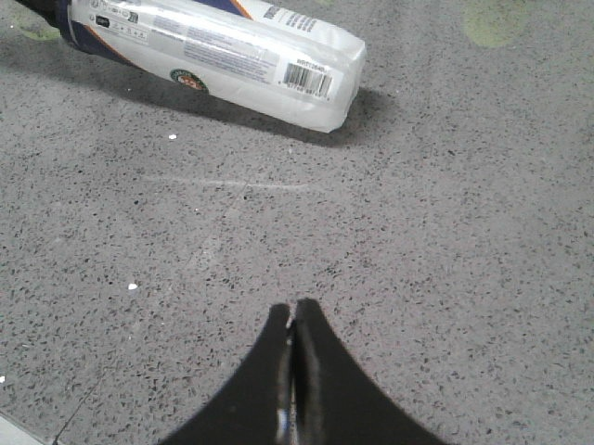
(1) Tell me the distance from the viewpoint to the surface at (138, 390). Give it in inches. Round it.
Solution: Around 9 inches
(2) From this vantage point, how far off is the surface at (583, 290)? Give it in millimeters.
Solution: Around 260 millimeters
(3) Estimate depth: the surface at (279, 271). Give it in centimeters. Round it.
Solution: Around 28 centimeters
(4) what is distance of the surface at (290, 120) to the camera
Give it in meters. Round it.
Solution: Around 0.34 meters
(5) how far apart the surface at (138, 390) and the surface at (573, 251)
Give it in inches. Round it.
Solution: Around 10 inches
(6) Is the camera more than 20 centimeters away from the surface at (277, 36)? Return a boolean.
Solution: True
